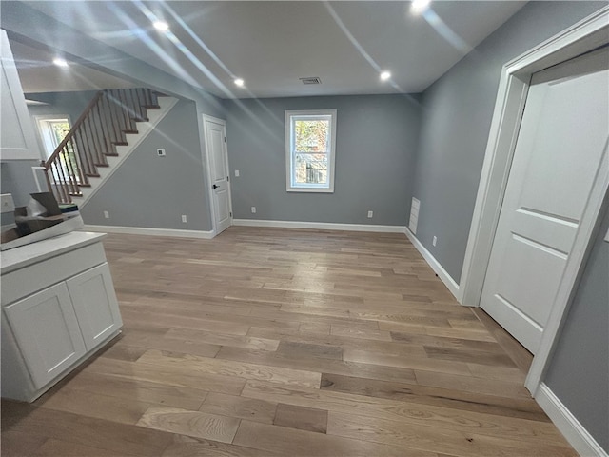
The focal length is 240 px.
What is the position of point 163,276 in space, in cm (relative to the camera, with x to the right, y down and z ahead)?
(-175, 60, 292)

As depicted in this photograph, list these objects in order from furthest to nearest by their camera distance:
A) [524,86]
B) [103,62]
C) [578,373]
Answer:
[103,62] > [524,86] > [578,373]

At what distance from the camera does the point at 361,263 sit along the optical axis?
3.31 metres

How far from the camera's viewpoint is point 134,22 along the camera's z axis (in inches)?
75.6

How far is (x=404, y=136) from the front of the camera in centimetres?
424

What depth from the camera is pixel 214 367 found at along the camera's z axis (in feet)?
5.45

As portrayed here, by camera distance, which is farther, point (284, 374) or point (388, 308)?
point (388, 308)

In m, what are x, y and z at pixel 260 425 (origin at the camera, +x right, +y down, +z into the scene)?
(-0.24, 1.08, 1.29)

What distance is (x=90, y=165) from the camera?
4477 mm

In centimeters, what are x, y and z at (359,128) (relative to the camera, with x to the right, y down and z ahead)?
(101, -184, 432)

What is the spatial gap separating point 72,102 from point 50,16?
4611mm

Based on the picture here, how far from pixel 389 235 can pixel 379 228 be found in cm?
28

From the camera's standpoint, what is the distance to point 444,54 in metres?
2.49

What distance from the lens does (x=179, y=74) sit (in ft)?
10.4

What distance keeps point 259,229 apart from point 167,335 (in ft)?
9.93

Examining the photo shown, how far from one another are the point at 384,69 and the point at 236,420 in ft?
12.2

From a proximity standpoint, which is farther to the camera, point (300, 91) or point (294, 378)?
point (300, 91)

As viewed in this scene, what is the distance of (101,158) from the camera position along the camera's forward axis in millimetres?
4547

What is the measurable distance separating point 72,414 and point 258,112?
457cm

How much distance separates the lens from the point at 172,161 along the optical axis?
405cm

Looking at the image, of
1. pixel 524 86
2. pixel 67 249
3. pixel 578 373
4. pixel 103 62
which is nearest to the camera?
pixel 578 373

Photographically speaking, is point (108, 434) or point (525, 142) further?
point (525, 142)

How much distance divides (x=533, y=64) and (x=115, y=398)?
346cm
